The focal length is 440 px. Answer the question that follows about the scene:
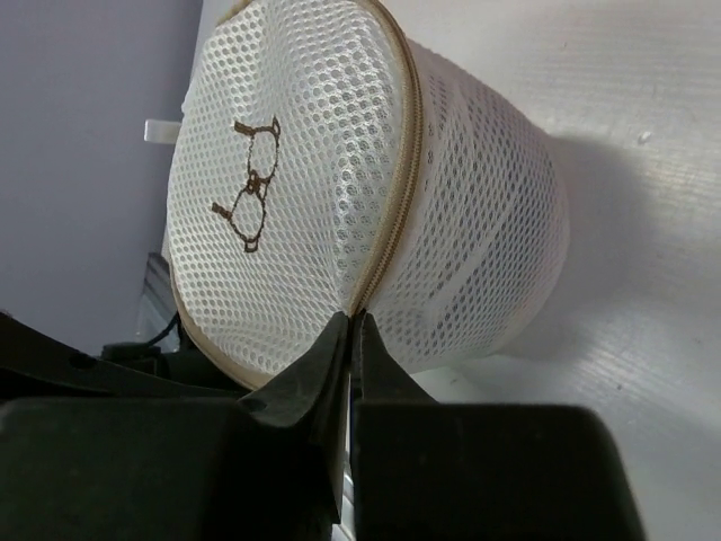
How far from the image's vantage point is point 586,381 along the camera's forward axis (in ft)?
0.755

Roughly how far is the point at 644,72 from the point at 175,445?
0.849ft

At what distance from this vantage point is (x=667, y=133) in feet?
0.678

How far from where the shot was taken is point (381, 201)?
5.39 inches

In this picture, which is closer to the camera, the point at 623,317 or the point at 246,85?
the point at 246,85

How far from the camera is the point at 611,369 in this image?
8.73 inches

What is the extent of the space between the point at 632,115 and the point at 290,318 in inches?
7.59

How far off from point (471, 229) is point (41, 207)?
663mm

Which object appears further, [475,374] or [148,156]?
[148,156]

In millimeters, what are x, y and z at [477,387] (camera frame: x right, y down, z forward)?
(67, 75, 278)

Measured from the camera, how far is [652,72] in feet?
0.694

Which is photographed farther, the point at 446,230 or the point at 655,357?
the point at 655,357

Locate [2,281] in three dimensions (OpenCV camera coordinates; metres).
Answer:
(-0.505, 0.018, 0.603)

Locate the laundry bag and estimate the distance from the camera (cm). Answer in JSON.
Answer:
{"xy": [451, 203], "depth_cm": 14.9}

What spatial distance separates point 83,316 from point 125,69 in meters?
0.375

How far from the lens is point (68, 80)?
57.4 cm

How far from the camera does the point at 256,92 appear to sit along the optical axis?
0.172 metres

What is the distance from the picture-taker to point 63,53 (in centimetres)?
56.3
